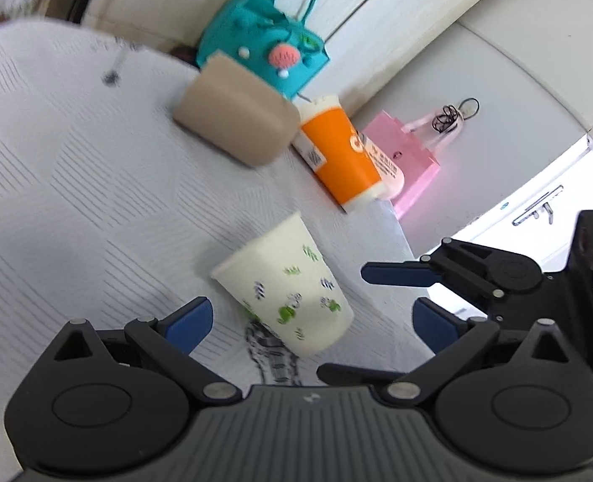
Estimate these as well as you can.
[request] Straight-line distance, the white patterned cloth located at (74, 177) to the spot at (337, 132) in millimetres? A rough figure will do. Just the number.
[reply] 276
[request] Straight-line distance, the cup located at (284, 291) to the spot at (123, 273) in millimetres? A rough figure will do. Just the number.
[reply] 97
[request] Straight-line distance, the spot at (259, 342) to the spot at (72, 314) in millimetres? A rough figure will do. Just the number.
[reply] 123
